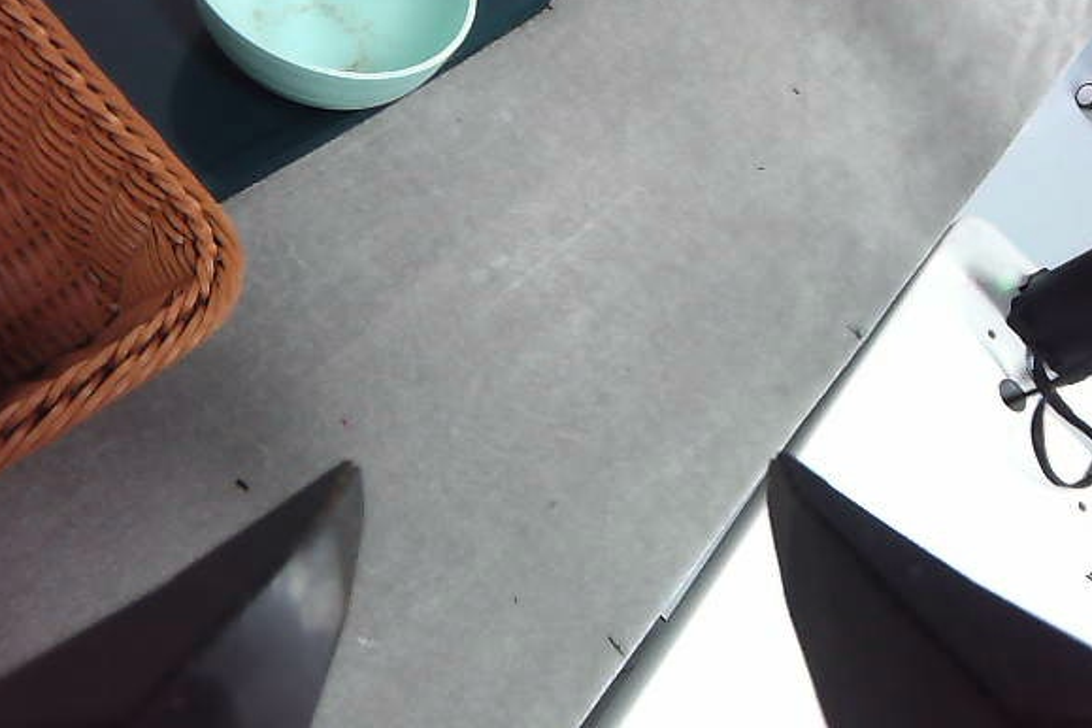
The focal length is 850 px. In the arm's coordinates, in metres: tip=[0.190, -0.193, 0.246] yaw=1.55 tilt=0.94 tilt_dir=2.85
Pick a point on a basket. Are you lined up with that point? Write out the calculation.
Basket: at (108, 257)
Spot straight below the gripper: (358, 666)
Offset right in the image ≈ -0.110 m
Offset up in the image ≈ 0.129 m
Image right, in the arm's axes = (cos(yaw), sin(yaw)) = (cos(1.55), sin(1.55)) = (0.021, 1.000)
Image up, in the arm's axes = (-sin(yaw), cos(yaw)) = (-1.000, 0.021)
Move = offset right * image right + offset up * image up = -0.110 * (0.021, 1.000) + 0.129 * (-1.000, 0.021) = (-0.131, -0.107) m
New position = tip + move = (0.190, -0.193) + (-0.131, -0.107) = (0.059, -0.300) m
Distance to move = sqrt((-0.131)^2 + (-0.107)^2) = 0.169 m
Lined up (within 0.02 m)? 0.169 >= 0.02, so no
